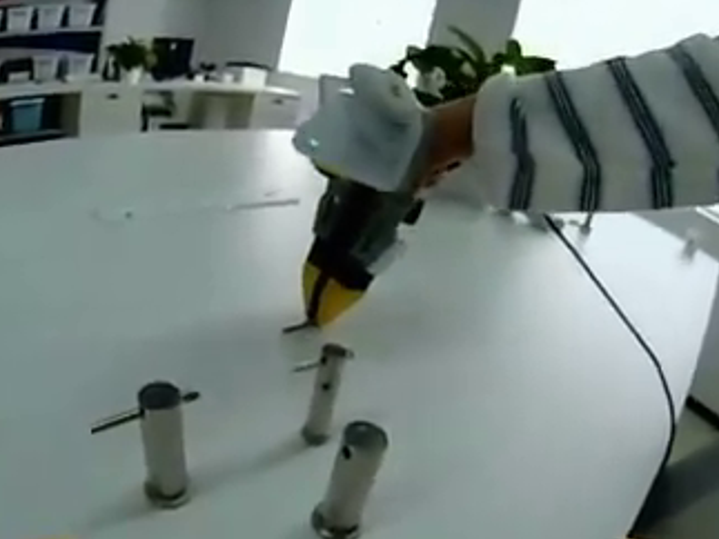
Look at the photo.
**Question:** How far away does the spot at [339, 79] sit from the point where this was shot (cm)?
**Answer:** 171.5 centimetres, roughly.

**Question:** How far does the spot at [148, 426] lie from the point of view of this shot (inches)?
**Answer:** The spot at [148, 426] sits about 7.0 inches away.

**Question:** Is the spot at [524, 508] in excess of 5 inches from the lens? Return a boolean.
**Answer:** true

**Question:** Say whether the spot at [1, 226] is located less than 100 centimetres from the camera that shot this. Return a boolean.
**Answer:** true

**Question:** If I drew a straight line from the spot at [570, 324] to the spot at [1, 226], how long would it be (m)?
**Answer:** Approximately 0.686 metres.

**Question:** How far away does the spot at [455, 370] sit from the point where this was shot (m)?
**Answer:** 0.367 metres.

